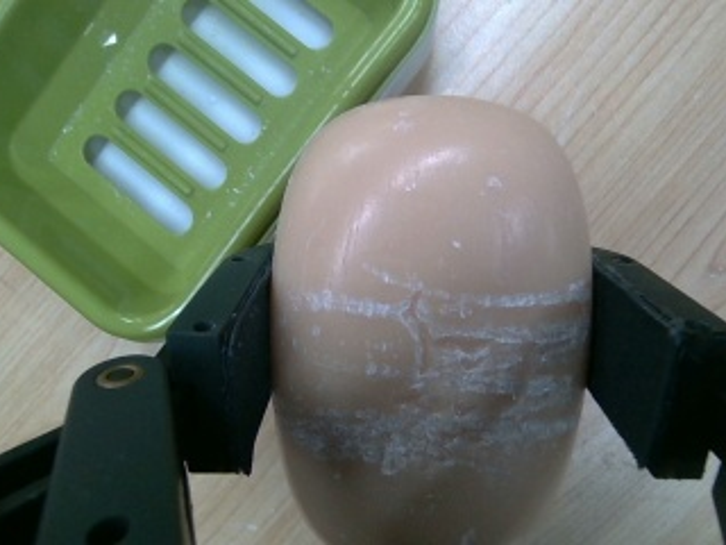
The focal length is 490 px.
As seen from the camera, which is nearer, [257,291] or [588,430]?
[257,291]

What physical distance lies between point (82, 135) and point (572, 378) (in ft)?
0.513

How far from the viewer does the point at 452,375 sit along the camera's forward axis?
0.234 feet

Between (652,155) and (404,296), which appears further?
(652,155)

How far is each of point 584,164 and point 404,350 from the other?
0.105m

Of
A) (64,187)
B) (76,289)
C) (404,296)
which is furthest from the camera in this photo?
(64,187)

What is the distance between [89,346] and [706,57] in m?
0.213

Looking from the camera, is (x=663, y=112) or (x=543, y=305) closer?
(x=543, y=305)

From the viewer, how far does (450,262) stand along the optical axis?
6.9cm

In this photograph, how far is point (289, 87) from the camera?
14.8 cm

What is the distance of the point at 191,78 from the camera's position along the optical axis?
0.151 meters

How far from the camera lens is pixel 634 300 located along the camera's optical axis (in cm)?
7.3

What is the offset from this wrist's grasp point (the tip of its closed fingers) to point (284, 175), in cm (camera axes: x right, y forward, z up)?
(-3.2, 1.2, 2.6)

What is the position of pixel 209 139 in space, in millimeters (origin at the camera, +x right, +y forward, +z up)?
(-47, 152, 41)

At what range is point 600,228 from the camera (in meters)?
0.146

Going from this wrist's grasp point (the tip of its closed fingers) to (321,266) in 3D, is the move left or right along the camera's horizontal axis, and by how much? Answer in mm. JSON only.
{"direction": "left", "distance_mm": 19}

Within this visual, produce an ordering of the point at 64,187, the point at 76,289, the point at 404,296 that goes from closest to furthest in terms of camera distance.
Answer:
the point at 404,296 < the point at 76,289 < the point at 64,187

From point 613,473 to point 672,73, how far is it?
121mm

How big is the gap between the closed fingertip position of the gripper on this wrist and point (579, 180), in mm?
69

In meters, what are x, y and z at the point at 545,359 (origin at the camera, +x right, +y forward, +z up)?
(0.028, 0.073, -0.013)

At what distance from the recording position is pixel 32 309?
0.559 ft

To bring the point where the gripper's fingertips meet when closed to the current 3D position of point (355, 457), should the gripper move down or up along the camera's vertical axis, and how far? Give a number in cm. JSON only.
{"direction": "down", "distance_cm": 2.7}

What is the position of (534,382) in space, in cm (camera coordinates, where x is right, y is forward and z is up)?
(2.6, 7.3, -1.7)

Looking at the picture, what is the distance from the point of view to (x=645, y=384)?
71mm

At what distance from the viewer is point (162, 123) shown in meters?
0.154

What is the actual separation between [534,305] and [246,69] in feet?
0.389
